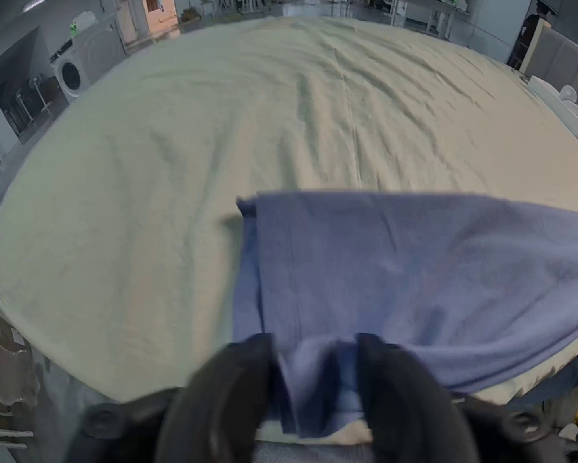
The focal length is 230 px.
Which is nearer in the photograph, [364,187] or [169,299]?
[169,299]

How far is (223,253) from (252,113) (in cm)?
17.9

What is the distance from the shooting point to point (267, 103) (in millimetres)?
261

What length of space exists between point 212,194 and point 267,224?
2.55 inches

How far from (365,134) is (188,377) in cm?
26.3

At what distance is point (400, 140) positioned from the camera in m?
0.213

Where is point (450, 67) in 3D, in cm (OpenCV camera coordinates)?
(38.1, -41.6, 37.5)

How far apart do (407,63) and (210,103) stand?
0.398m

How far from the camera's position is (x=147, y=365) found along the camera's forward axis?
0.126 metres

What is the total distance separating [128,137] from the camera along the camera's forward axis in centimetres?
26.2

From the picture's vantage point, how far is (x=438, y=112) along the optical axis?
0.816 feet

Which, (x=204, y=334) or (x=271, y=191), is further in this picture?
(x=271, y=191)

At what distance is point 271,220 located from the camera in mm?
163

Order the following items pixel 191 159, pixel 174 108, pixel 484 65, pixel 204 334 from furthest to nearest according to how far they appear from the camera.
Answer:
pixel 484 65 → pixel 174 108 → pixel 191 159 → pixel 204 334

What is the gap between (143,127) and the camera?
10.56 inches

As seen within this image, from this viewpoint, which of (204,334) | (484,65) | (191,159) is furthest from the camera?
(484,65)

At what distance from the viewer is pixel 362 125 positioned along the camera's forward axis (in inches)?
8.87

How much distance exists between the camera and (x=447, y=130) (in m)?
0.226

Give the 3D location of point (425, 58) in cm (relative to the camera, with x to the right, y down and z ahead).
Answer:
(32.1, -43.9, 39.2)

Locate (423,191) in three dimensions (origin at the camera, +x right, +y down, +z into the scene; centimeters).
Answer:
(11.8, -3.7, 17.7)

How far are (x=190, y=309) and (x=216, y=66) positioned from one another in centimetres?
43.5

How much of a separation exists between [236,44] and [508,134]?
2.029 feet

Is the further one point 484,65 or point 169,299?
point 484,65
